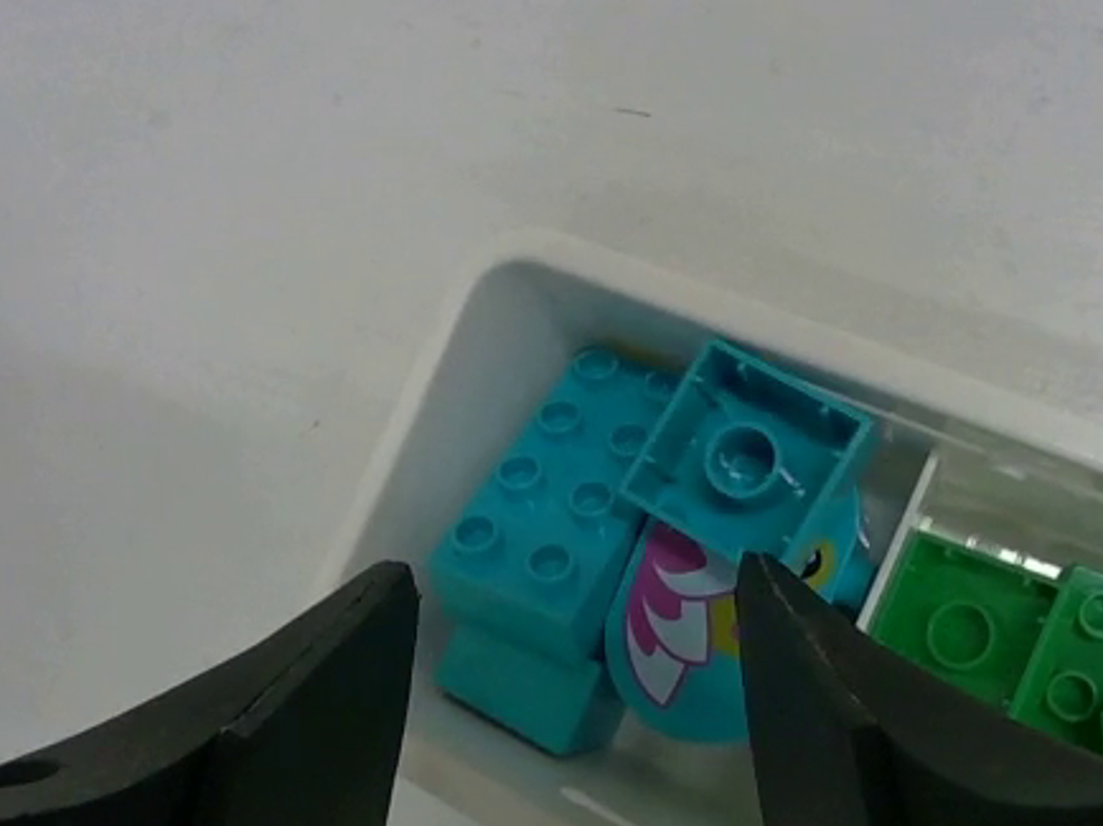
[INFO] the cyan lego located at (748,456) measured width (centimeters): 3
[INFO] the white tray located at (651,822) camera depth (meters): 0.18
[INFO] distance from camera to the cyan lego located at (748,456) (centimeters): 17
